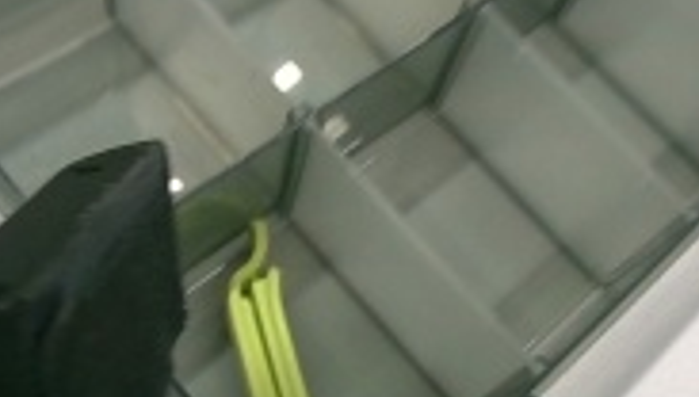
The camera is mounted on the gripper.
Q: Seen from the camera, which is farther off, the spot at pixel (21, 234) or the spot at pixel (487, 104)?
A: the spot at pixel (487, 104)
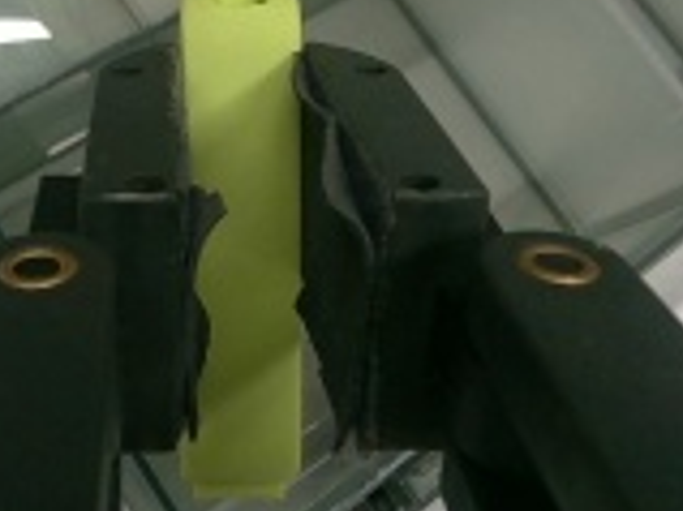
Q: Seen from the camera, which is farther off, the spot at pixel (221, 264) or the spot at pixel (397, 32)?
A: the spot at pixel (397, 32)
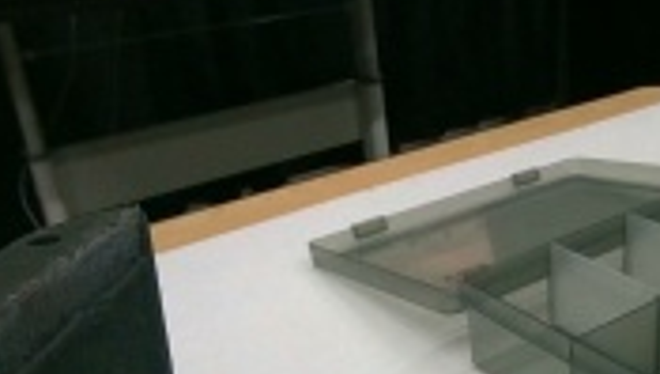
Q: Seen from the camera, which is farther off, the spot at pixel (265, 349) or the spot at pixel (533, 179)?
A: the spot at pixel (533, 179)
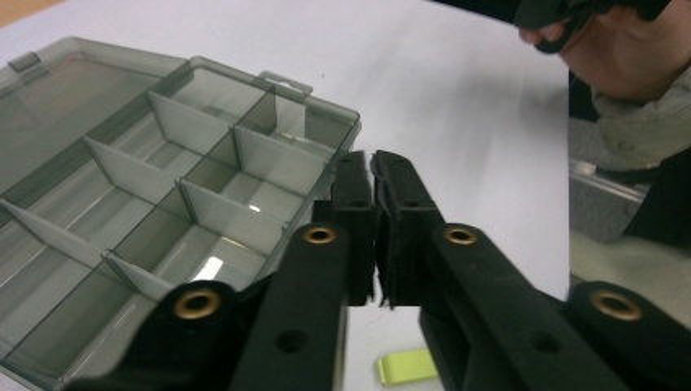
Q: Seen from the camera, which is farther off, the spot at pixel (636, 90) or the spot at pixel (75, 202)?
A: the spot at pixel (636, 90)
